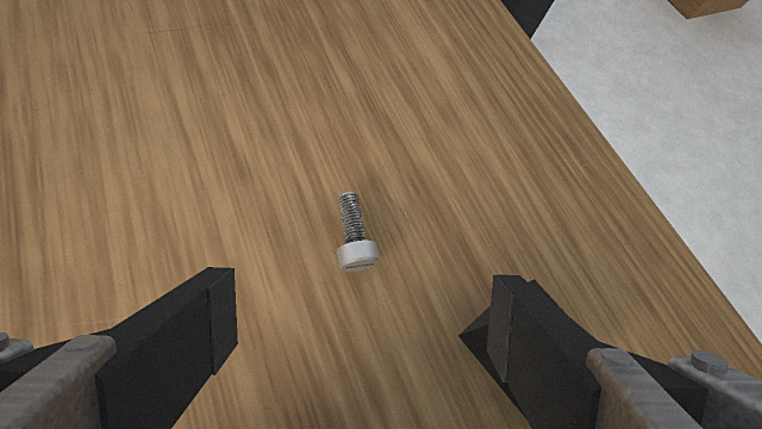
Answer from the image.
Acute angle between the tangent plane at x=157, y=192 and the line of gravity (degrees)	90
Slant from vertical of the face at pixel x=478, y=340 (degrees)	0
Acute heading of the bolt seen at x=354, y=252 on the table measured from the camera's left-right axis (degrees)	79
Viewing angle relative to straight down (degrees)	27
